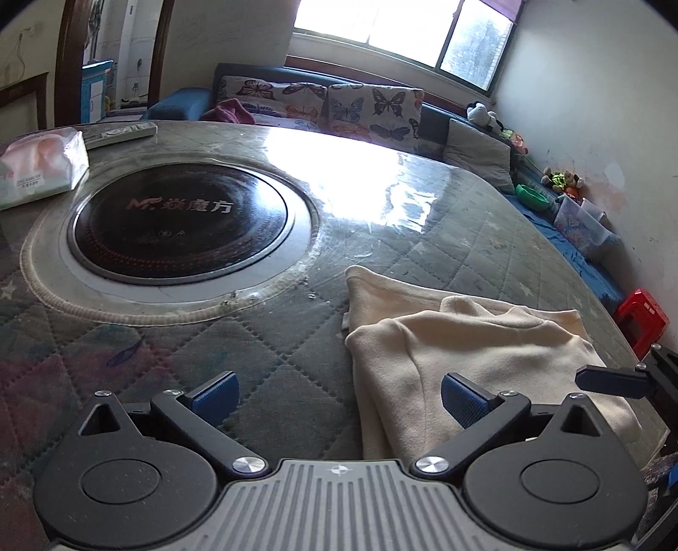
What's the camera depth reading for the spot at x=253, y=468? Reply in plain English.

61 mm from the camera.

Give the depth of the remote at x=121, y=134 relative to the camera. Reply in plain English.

The camera is 351 mm from the remote at x=121, y=134.

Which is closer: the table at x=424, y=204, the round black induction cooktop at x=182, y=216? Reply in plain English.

The round black induction cooktop is closer to the camera.

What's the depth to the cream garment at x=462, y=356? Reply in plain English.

Estimated at 195 mm.

